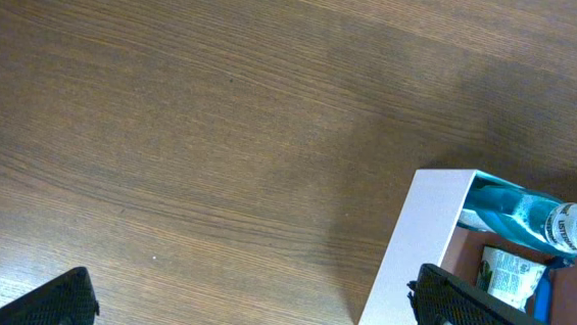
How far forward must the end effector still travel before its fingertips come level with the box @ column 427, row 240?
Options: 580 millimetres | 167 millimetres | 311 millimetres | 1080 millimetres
167 millimetres
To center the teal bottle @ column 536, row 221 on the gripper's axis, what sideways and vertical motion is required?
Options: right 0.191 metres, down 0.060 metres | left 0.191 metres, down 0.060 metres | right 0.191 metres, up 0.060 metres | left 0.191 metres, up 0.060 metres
right 0.191 metres, down 0.060 metres
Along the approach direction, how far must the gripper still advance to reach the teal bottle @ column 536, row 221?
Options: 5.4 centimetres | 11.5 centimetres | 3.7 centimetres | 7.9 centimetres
11.5 centimetres
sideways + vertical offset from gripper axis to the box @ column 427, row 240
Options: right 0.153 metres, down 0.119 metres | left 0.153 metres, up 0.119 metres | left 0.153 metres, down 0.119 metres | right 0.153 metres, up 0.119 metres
right 0.153 metres, down 0.119 metres
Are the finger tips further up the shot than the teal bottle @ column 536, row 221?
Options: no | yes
no
